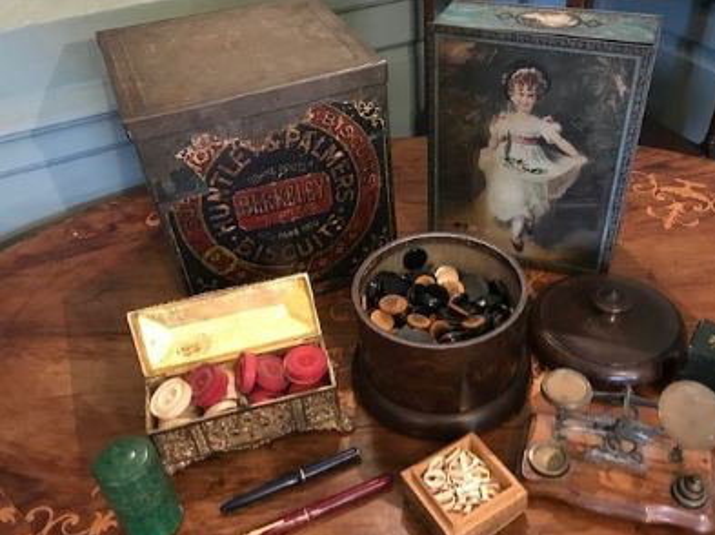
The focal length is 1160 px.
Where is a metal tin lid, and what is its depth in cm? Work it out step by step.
Position in the image: (233, 64)
Edges: (113, 79), (372, 50)
Apparent size = sqrt((372 - 113)**2 + (79 - 50)**2) = 261 px
Real size ~ 25.0 cm
Distance = focal length * real size / apparent size = 1160 * 25.0 / 261 = 111.1 cm
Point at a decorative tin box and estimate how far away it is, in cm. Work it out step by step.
Position in the image: (259, 141)
Edges: (171, 20), (353, 272)
Apparent size = sqrt((353 - 171)**2 + (272 - 20)**2) = 311 px
Real size ~ 30.0 cm
Distance = focal length * real size / apparent size = 1160 * 30.0 / 311 = 111.9 cm
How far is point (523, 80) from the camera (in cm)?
111.6
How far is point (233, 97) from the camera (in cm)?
106.0
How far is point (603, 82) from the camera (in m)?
1.10
